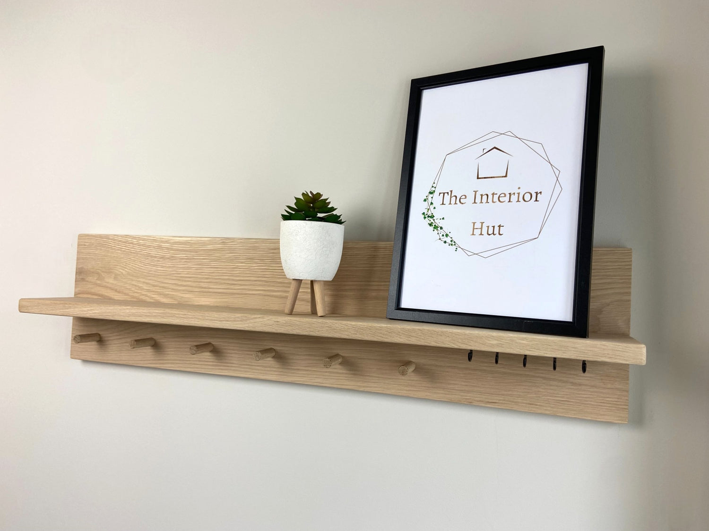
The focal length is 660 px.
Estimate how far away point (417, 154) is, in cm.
84.5
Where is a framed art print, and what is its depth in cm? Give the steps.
Position in the image: (500, 195)
Opposite edges: (474, 325), (527, 59)
Apparent size = sqrt((527 - 474)**2 + (325 - 59)**2) = 271 px
True size ~ 32.4 cm
Depth = focal length * true size / apparent size = 660 * 32.4 / 271 = 78.9 cm
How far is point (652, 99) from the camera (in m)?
0.81
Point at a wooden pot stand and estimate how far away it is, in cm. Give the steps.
Position in the image: (314, 297)
Opposite edges: (288, 293), (324, 300)
Apparent size = sqrt((324 - 288)**2 + (300 - 293)**2) = 37 px
True size ~ 4.7 cm
Depth = focal length * true size / apparent size = 660 * 4.7 / 37 = 83.8 cm
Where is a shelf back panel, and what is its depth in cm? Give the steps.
Position in the image: (270, 285)
Opposite edges: (79, 264), (627, 294)
Apparent size = sqrt((627 - 79)**2 + (294 - 264)**2) = 549 px
True size ~ 79.1 cm
Depth = focal length * true size / apparent size = 660 * 79.1 / 549 = 95.1 cm
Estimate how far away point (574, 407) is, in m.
0.80
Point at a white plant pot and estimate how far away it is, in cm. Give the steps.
Position in the image: (311, 249)
Opposite edges: (281, 248), (341, 250)
Apparent size = sqrt((341 - 281)**2 + (250 - 248)**2) = 60 px
True size ~ 7.6 cm
Depth = focal length * true size / apparent size = 660 * 7.6 / 60 = 83.6 cm
